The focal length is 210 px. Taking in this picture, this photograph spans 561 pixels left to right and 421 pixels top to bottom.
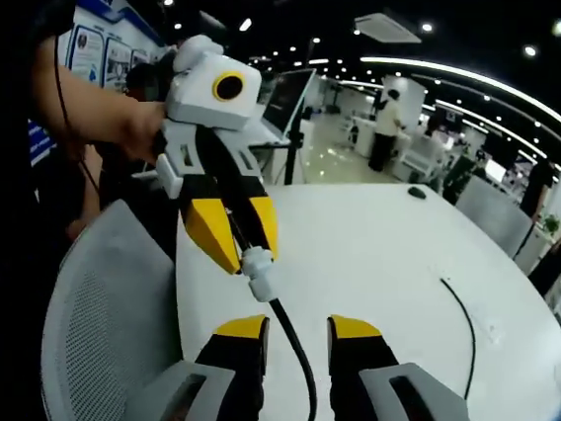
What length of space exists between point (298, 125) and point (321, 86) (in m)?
5.736

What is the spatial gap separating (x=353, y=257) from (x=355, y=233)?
94 millimetres

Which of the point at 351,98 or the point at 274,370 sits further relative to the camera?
the point at 351,98

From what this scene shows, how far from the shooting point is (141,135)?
0.163 m

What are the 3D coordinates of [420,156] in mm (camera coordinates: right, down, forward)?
(2002, -796, 2457)

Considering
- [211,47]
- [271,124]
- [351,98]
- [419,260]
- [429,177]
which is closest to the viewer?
[211,47]

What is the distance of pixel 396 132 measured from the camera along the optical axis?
3092 millimetres

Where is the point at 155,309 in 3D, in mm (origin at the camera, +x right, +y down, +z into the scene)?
(-196, 151, 255)

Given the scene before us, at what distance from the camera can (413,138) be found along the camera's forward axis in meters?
2.490

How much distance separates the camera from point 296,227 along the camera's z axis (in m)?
0.503

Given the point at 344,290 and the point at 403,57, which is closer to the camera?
the point at 344,290

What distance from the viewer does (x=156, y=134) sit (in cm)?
15.3

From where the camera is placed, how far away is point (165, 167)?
12.6 centimetres

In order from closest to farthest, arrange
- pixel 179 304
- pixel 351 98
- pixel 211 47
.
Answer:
pixel 211 47
pixel 179 304
pixel 351 98

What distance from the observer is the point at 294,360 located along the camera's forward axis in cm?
23.8

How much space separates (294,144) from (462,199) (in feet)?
3.149

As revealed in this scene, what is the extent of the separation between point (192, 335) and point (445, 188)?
295.7cm

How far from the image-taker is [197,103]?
0.141 metres

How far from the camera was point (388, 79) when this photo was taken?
178.94 inches

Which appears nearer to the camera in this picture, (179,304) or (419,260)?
(179,304)

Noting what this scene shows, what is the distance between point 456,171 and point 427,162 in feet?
1.736

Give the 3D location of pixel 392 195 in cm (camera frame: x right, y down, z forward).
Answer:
(46.1, -6.6, 77.4)

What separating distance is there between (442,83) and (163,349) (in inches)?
277.07
